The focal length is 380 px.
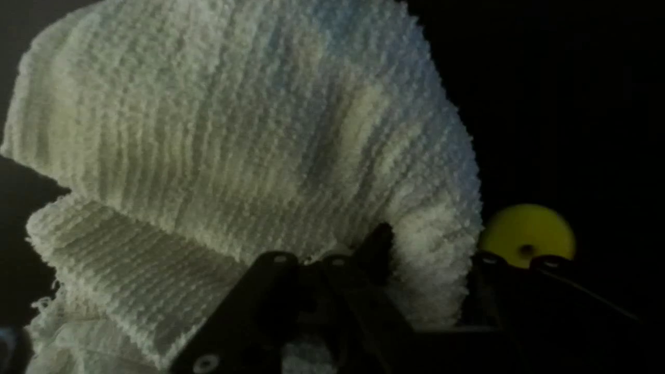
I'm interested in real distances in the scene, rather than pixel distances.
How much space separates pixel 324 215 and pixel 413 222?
3.2cm

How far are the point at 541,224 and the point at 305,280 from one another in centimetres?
9.7

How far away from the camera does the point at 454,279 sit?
12.5cm

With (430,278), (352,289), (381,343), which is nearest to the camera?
(381,343)

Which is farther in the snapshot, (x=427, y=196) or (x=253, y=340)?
(x=427, y=196)

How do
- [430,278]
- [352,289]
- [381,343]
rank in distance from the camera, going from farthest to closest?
[430,278]
[352,289]
[381,343]

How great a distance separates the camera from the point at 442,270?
0.126 meters

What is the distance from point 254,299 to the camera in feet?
0.339

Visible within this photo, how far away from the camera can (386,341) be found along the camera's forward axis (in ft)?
0.272

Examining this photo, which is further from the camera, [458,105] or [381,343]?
[458,105]

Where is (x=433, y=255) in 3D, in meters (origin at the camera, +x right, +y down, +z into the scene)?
(0.033, 0.022, 0.127)

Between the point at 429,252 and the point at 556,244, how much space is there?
61 millimetres

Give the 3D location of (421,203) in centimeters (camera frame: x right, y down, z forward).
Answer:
(3.0, 0.5, 12.9)

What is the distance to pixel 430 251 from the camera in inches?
5.03

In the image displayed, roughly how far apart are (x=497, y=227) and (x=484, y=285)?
0.051m

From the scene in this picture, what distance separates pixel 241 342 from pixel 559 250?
12.8cm

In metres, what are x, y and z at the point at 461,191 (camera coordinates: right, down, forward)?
(0.042, 0.001, 0.126)

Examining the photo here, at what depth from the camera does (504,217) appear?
0.500 ft

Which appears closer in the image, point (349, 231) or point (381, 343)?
point (381, 343)

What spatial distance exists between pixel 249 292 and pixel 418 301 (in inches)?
2.36

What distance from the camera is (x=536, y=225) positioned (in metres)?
0.151

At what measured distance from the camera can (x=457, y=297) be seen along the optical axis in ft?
0.413

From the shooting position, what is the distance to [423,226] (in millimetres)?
129
